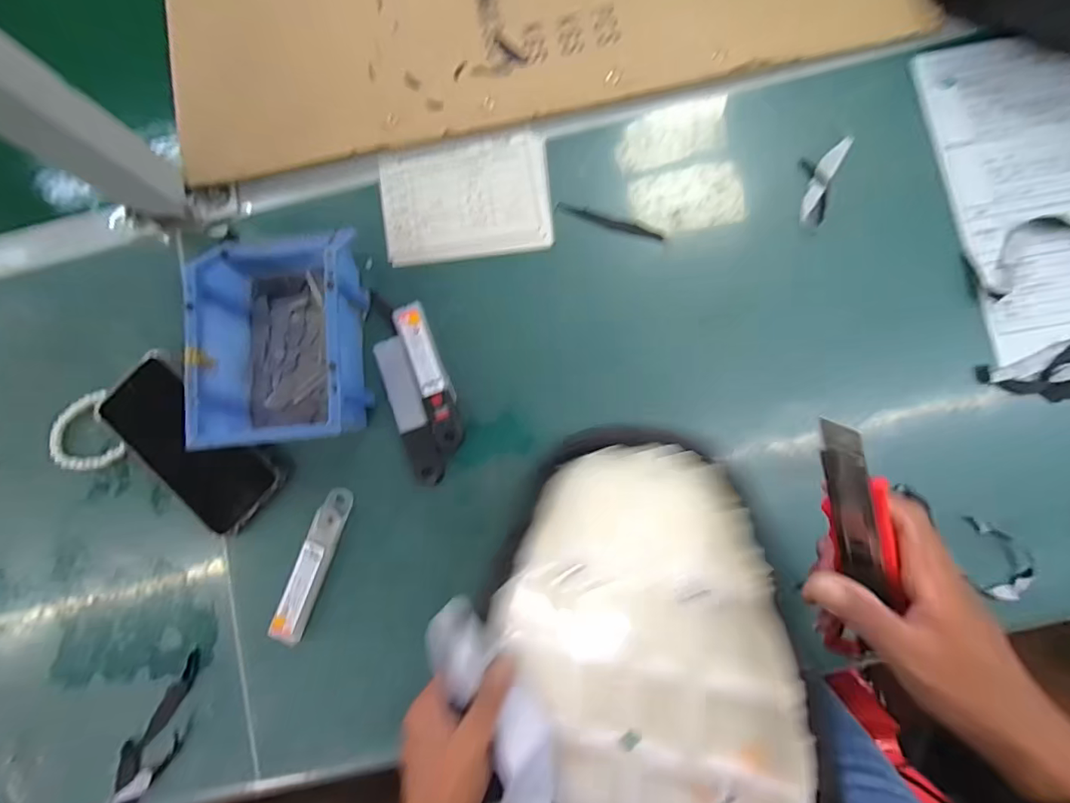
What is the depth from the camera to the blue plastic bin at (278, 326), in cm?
41.3
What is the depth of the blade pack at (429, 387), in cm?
43.6
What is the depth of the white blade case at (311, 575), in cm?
42.3
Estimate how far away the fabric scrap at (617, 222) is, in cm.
45.8
